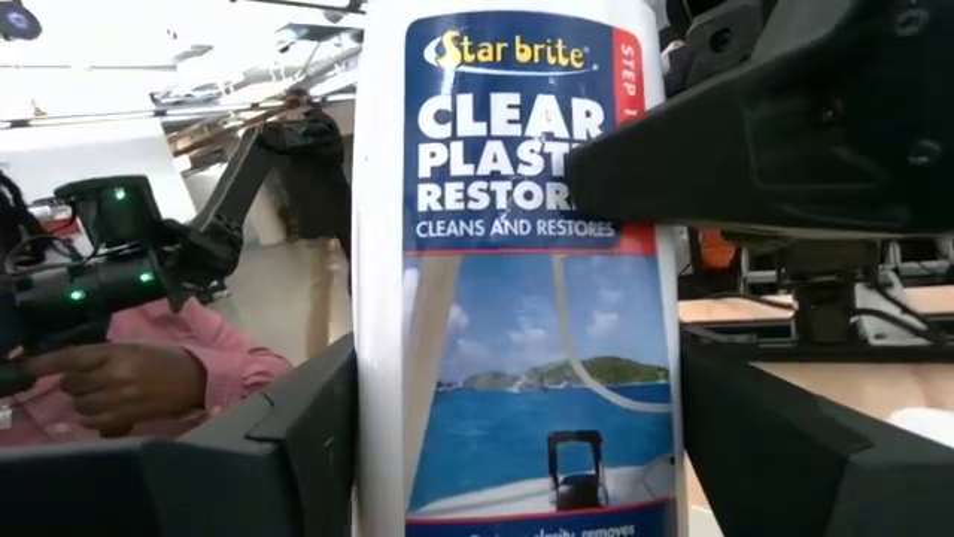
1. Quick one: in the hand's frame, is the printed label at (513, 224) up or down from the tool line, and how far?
32 millimeters up
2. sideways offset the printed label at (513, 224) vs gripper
4 millimeters left
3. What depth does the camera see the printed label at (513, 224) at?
92 millimeters
